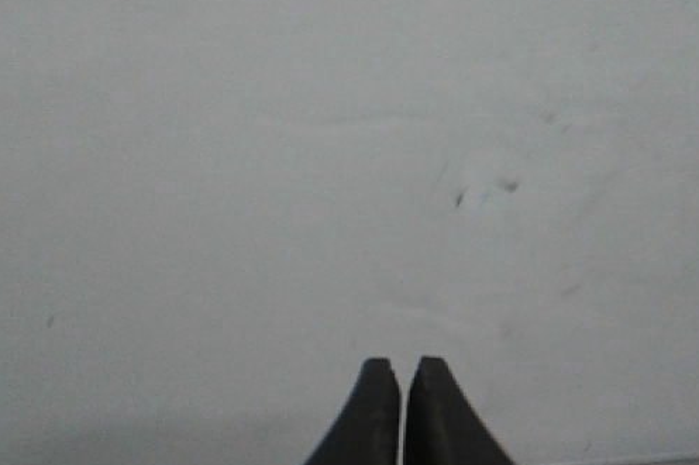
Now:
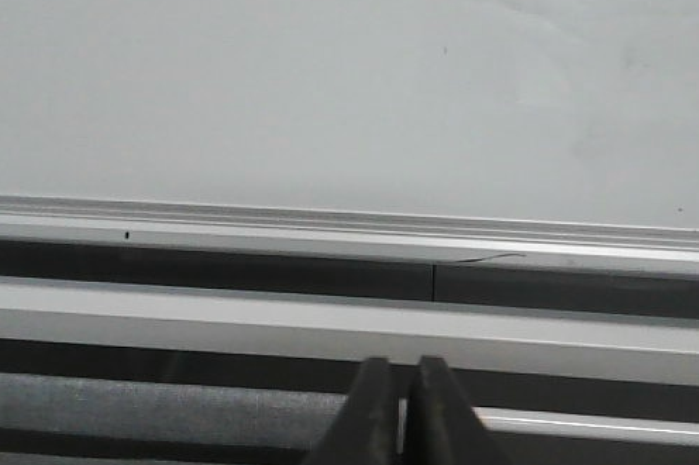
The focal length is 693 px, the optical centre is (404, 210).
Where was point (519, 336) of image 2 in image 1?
out of view
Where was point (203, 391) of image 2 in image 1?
out of view
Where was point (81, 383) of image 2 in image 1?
out of view
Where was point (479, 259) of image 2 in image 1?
out of view
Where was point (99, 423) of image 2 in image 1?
out of view
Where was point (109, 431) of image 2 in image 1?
out of view
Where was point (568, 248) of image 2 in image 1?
out of view
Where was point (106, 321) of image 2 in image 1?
out of view
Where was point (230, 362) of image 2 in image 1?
out of view
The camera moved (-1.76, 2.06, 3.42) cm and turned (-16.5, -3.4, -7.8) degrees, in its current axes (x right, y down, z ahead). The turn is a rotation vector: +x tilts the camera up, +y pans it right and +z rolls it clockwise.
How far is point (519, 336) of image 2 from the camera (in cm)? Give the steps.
In image 1: out of view, so can't triangulate
Estimated depth ≈ 27.9 cm
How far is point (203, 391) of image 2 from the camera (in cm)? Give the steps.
In image 1: out of view, so can't triangulate
Estimated depth ≈ 32.2 cm
